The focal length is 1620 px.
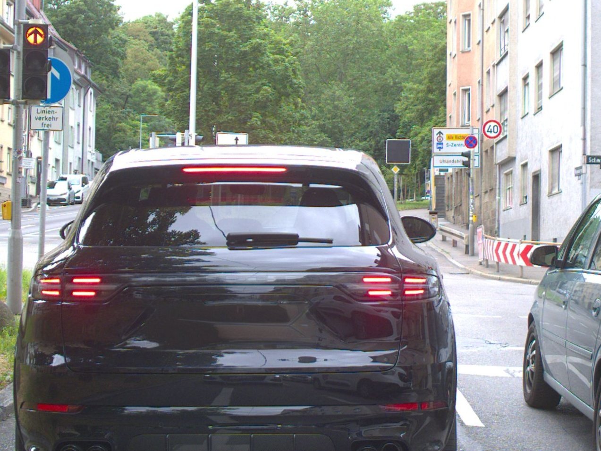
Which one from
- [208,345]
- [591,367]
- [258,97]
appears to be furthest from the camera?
[258,97]

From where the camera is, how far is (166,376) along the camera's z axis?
22.1 feet

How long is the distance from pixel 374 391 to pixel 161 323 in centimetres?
91

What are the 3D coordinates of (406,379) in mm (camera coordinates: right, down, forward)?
(435, 628, 6642)

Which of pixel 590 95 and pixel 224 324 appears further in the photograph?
pixel 590 95

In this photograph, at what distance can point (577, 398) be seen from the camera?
9620 millimetres

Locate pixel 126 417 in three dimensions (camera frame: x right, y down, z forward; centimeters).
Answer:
(-71, 78, 661)

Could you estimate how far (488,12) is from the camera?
216 ft

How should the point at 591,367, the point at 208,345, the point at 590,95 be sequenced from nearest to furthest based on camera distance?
the point at 208,345 < the point at 591,367 < the point at 590,95

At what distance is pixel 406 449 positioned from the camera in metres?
6.55

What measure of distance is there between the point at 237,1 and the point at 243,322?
57.4 meters

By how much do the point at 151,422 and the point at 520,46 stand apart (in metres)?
48.9

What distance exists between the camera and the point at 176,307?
21.8 feet

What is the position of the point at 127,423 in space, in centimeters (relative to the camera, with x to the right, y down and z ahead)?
(-70, 80, 659)

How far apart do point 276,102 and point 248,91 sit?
49.6 inches

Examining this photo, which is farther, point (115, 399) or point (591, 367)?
point (591, 367)

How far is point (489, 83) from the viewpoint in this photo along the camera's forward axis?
6563 cm

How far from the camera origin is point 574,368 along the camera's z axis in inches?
386

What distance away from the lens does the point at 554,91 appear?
156 ft

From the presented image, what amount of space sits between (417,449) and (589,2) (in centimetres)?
3505

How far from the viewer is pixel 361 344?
6557 mm

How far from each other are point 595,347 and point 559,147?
121ft

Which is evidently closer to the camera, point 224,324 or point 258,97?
point 224,324
